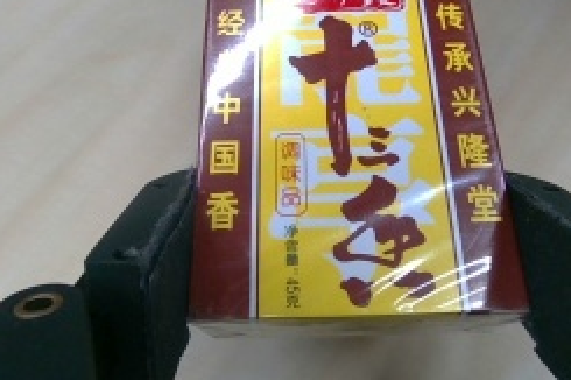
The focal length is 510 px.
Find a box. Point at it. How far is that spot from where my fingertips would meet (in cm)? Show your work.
Where the fingertips would meet: at (351, 203), depth: about 11.2 cm
Box: at (355, 227), depth: about 7.7 cm
Ahead = object depth - fingertip depth = 7.7 - 11.2 = -3.5 cm
Right of the fingertips: about -0.3 cm
Down from the fingertips: about 0.2 cm
Straight-line distance = sqrt(ahead^2 + right^2 + down^2) = sqrt((-3.5)^2 + (-0.3)^2 + 0.2^2) = 3.5 cm
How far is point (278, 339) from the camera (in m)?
0.141
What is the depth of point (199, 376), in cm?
13.9
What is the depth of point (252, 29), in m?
0.093
